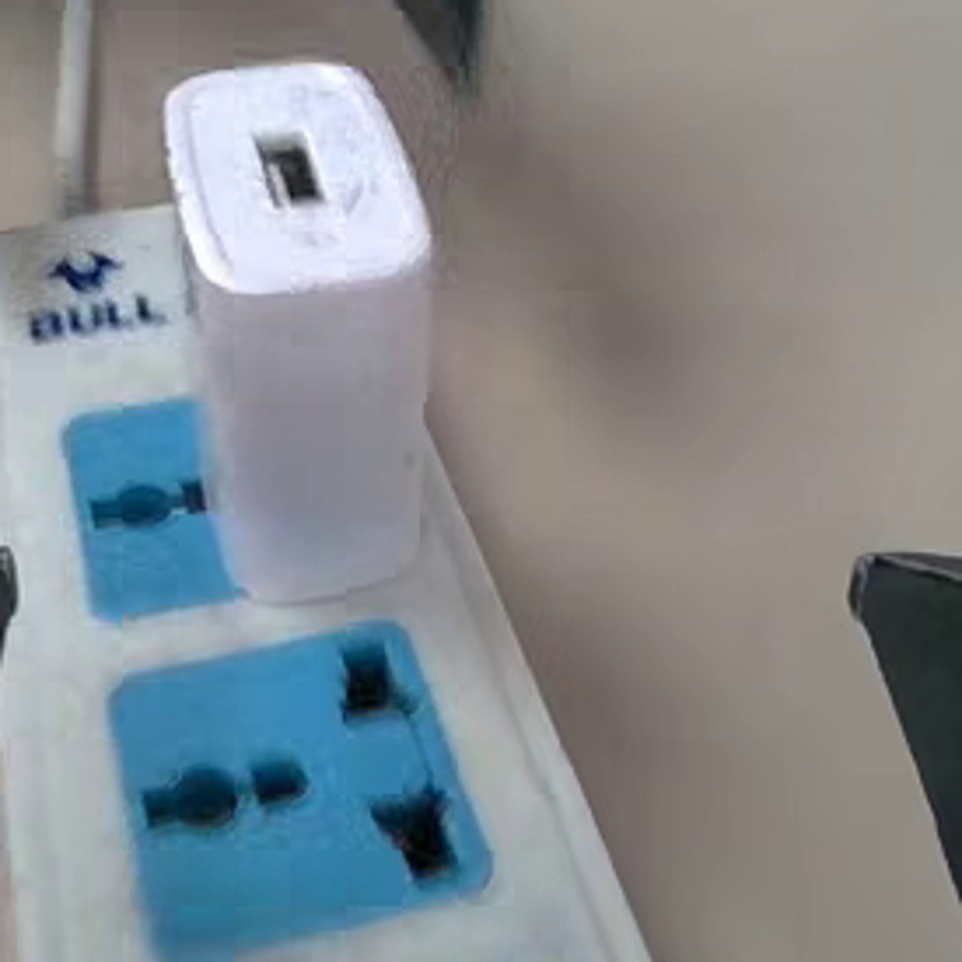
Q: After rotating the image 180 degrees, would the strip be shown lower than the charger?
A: No
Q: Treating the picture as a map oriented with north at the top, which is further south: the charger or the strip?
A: The strip
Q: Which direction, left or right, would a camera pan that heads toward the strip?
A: Left
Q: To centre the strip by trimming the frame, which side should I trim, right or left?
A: Right
